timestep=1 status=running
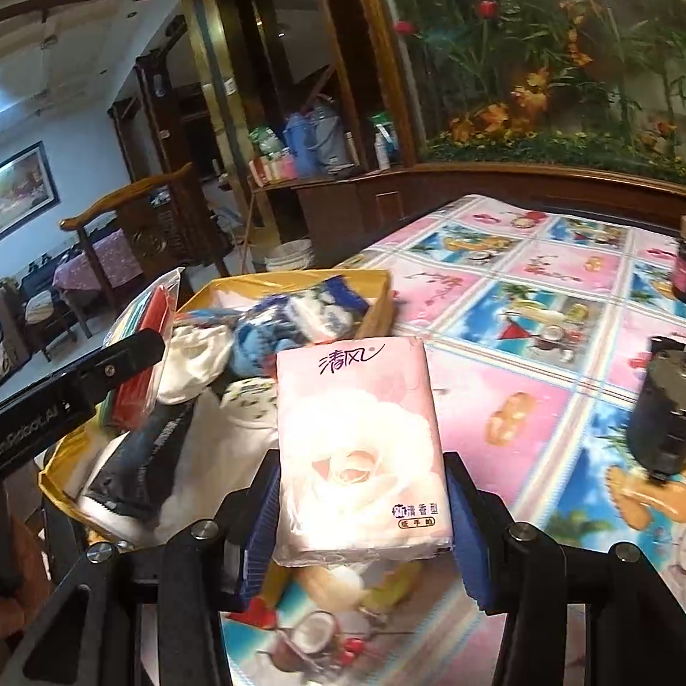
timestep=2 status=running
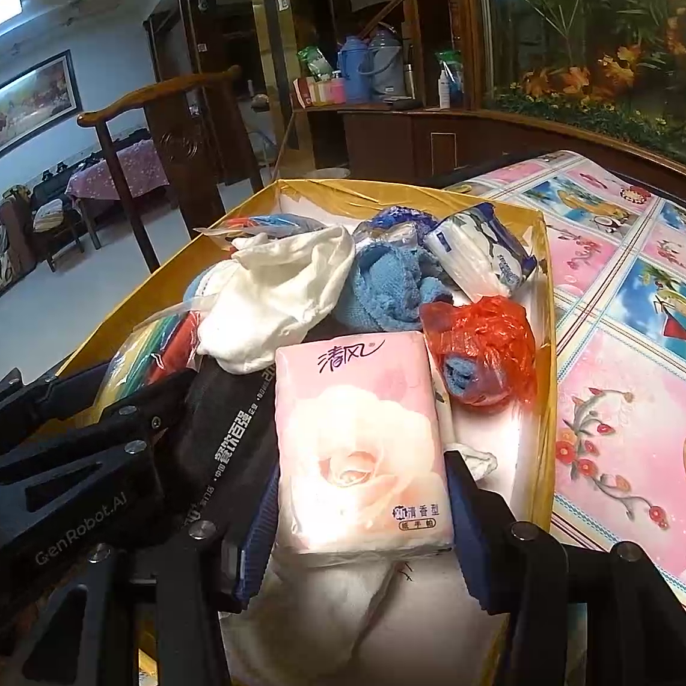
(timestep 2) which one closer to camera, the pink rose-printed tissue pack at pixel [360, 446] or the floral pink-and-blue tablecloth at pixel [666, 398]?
the pink rose-printed tissue pack

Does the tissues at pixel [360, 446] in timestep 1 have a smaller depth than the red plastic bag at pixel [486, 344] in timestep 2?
yes

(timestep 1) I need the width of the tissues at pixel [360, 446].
approx. 4.8 cm

